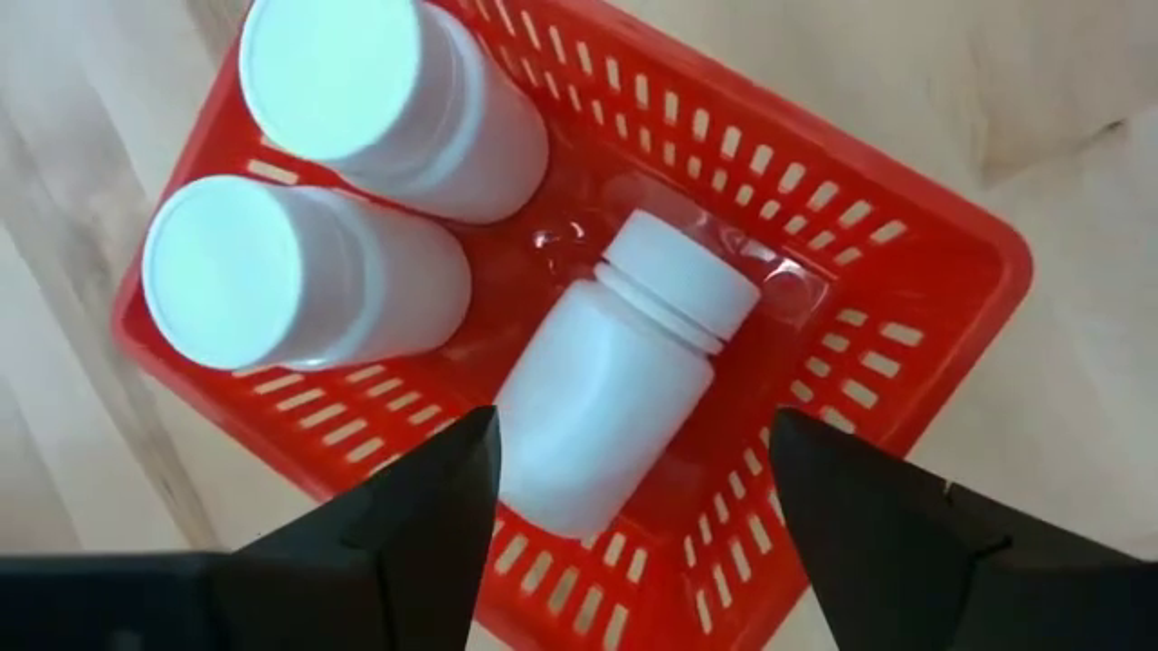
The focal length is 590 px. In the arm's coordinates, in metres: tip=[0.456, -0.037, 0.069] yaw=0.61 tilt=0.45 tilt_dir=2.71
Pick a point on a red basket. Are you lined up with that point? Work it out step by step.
Red basket: pixel (684, 581)
Where the gripper would land: (651, 421)
Offset right in the picture: about 0.005 m
Offset up in the picture: about -0.044 m
Picture right, in the arm's axes = (cos(yaw), sin(yaw)) = (cos(0.61), sin(0.61)) = (0.820, 0.573)
Picture up, in the arm's axes = (-sin(yaw), cos(yaw)) = (-0.573, 0.820)
Move = offset right * picture right + offset up * picture up = 0.005 * (0.820, 0.573) + (-0.044) * (-0.573, 0.820) = (0.029, -0.033) m
New position = tip + move = (0.456, -0.037) + (0.029, -0.033) = (0.485, -0.070) m
Length of the move = sqrt(0.029^2 + (-0.033)^2) = 0.044 m
Lined up (within 0.02 m)? 0.044 >= 0.02, so no
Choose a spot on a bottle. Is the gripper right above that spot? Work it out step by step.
Bottle: pixel (612, 373)
Where the gripper would land: (651, 421)
Offset right in the picture: about -0.008 m
Offset up in the picture: about 0.010 m
Picture right, in the arm's axes = (cos(yaw), sin(yaw)) = (cos(0.61), sin(0.61)) = (0.820, 0.573)
Picture up, in the arm's axes = (-sin(yaw), cos(yaw)) = (-0.573, 0.820)
Move = offset right * picture right + offset up * picture up = -0.008 * (0.820, 0.573) + 0.010 * (-0.573, 0.820) = (-0.012, 0.004) m
New position = tip + move = (0.456, -0.037) + (-0.012, 0.004) = (0.444, -0.033) m
Length of the move = sqrt((-0.012)^2 + 0.004^2) = 0.013 m
Lined up (within 0.02 m)? 0.013 < 0.02, so yes
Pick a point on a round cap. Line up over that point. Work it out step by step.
Round cap: pixel (677, 270)
Where the gripper would land: (651, 421)
Offset right in the picture: about 0.007 m
Offset up in the picture: about 0.032 m
Picture right, in the arm's axes = (cos(yaw), sin(yaw)) = (cos(0.61), sin(0.61)) = (0.820, 0.573)
Picture up, in the arm's axes = (-sin(yaw), cos(yaw)) = (-0.573, 0.820)
Move = offset right * picture right + offset up * picture up = 0.007 * (0.820, 0.573) + 0.032 * (-0.573, 0.820) = (-0.013, 0.030) m
New position = tip + move = (0.456, -0.037) + (-0.013, 0.030) = (0.443, -0.007) m
Length of the move = sqrt((-0.013)^2 + 0.030^2) = 0.033 m
Lined up before the move (within 0.02 m)? 0.033 >= 0.02, so no
